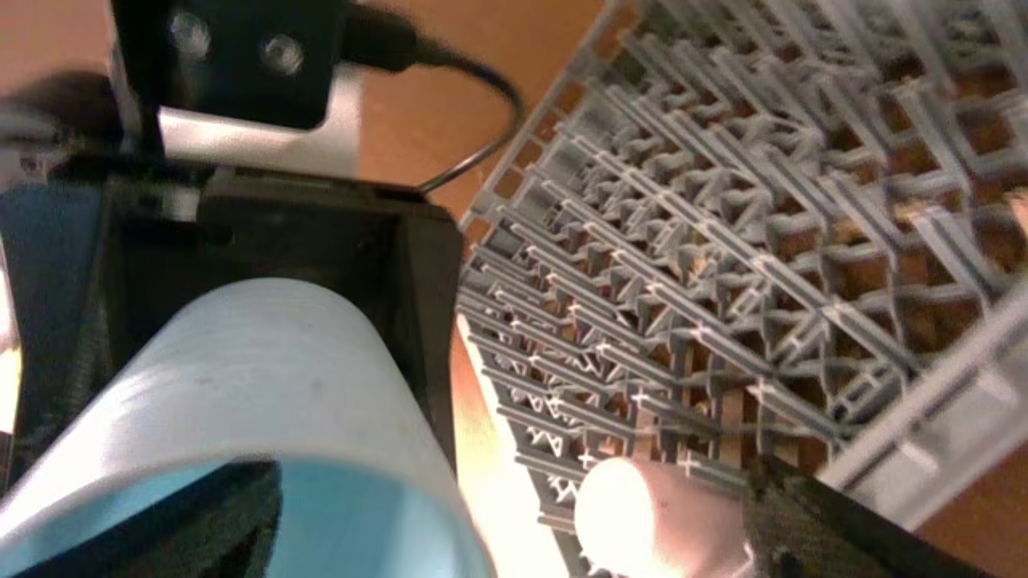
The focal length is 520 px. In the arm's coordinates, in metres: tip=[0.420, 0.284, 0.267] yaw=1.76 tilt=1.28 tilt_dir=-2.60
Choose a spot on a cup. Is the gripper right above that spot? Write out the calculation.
Cup: at (273, 387)
Spot straight below the gripper: below the image
Gap right in the image ~ -0.008 m
Gap up in the image ~ 0.007 m
Image right, in the arm's axes = (cos(yaw), sin(yaw)) = (cos(1.76), sin(1.76)) = (-0.188, 0.982)
Image up, in the arm's axes = (-sin(yaw), cos(yaw)) = (-0.982, -0.188)
Move = gap right * image right + gap up * image up = -0.008 * (-0.188, 0.982) + 0.007 * (-0.982, -0.188) = (-0.005, -0.009) m
Target = tip + move = (0.420, 0.284) + (-0.005, -0.009) = (0.415, 0.275) m
Length of the move = sqrt((-0.005)**2 + (-0.009)**2) = 0.010 m
Lined up (within 0.02 m)? 0.010 < 0.02, so yes
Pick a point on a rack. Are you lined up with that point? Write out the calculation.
Rack: at (707, 341)
Spot straight below the gripper: below the image
Gap right in the image ~ -0.076 m
Gap up in the image ~ 0.182 m
Image right, in the arm's axes = (cos(yaw), sin(yaw)) = (cos(1.76), sin(1.76)) = (-0.188, 0.982)
Image up, in the arm's axes = (-sin(yaw), cos(yaw)) = (-0.982, -0.188)
Move = gap right * image right + gap up * image up = -0.076 * (-0.188, 0.982) + 0.182 * (-0.982, -0.188) = (-0.164, -0.109) m
Target = tip + move = (0.420, 0.284) + (-0.164, -0.109) = (0.256, 0.175) m
Length of the move = sqrt((-0.164)**2 + (-0.109)**2) = 0.197 m
Lined up (within 0.02 m)? 0.197 >= 0.02, so no
